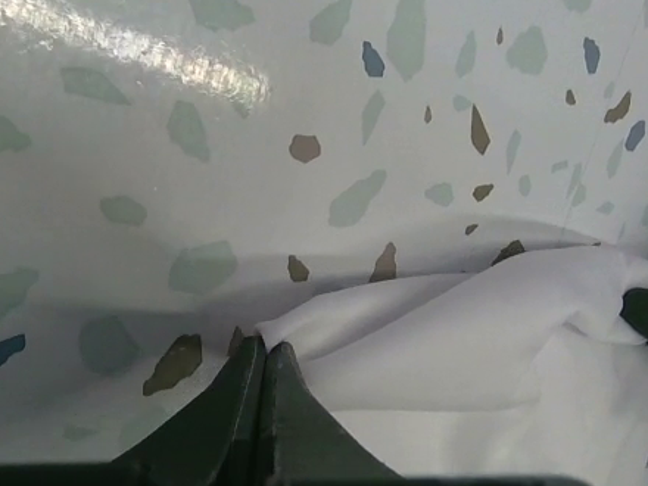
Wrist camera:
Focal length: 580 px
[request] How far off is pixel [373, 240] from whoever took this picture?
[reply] about 18.3 cm
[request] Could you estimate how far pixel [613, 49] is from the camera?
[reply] about 23.1 cm
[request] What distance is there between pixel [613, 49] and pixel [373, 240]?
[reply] about 13.3 cm
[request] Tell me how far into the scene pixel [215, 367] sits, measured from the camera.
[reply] about 16.1 cm
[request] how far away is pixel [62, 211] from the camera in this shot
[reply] about 12.4 cm
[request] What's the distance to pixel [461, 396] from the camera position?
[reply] about 20.5 cm
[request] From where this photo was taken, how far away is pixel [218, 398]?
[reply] about 9.9 cm
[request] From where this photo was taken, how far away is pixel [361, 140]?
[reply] about 16.9 cm
